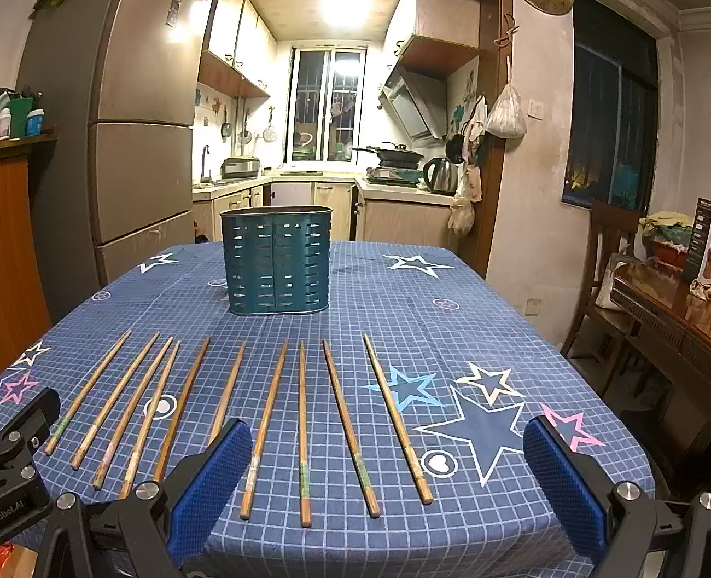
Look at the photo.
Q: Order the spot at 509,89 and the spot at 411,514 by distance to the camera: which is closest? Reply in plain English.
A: The spot at 411,514, I think.
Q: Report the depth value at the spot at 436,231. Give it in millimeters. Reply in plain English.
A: Its depth is about 1725 mm.
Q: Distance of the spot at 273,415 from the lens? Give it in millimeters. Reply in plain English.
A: Roughly 273 mm.
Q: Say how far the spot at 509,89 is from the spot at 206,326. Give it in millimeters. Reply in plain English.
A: About 1470 mm apart.
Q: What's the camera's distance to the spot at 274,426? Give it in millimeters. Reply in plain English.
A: 261 mm or so.
